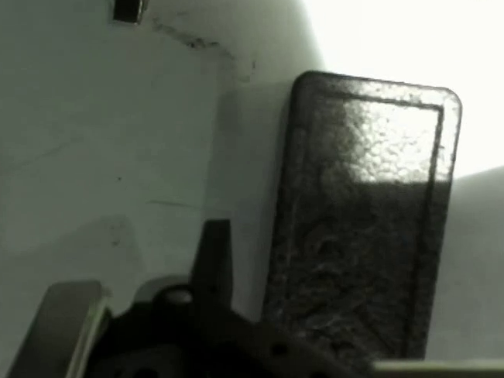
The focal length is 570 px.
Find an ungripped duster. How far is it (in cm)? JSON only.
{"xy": [362, 211], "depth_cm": 19.0}
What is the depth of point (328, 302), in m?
0.192
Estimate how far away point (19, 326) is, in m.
0.214
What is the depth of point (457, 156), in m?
0.189
